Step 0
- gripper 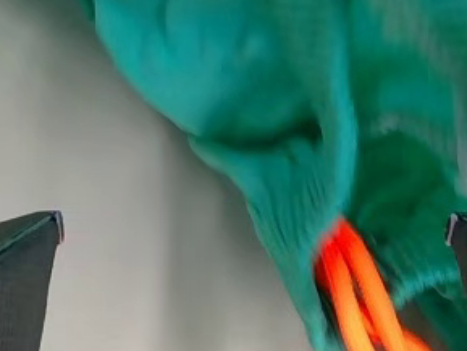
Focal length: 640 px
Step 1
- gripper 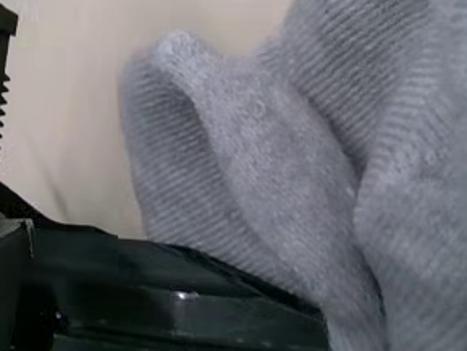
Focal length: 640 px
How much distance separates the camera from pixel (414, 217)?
7.8 cm, roughly.

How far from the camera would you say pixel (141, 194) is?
12.0 cm, roughly.

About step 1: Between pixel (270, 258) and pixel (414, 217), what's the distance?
Roughly 2.9 cm.

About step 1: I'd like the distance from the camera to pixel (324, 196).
9.5 cm, roughly.

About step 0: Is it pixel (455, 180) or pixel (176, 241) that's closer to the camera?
Pixel (455, 180), by the look of it.

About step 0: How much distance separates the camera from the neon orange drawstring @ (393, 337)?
I'd say 13.9 cm.

